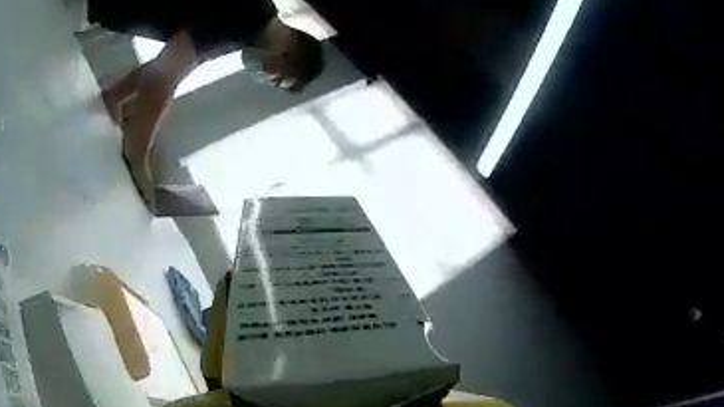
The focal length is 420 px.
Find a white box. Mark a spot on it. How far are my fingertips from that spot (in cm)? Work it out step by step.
Where the fingertips would meet: pixel (338, 358), depth ≈ 12.4 cm
White box: pixel (324, 320), depth ≈ 9.8 cm
Ahead = object depth − fingertip depth = 9.8 − 12.4 = -2.6 cm
Right of the fingertips ≈ -0.3 cm
Down from the fingertips ≈ -2.1 cm
Straight-line distance = √(ahead² + right² + down²) = √((-2.6)² + (-0.3)² + (-2.1)²) = 3.4 cm
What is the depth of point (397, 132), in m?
3.379
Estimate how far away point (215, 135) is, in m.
3.240
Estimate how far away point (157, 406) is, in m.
0.320
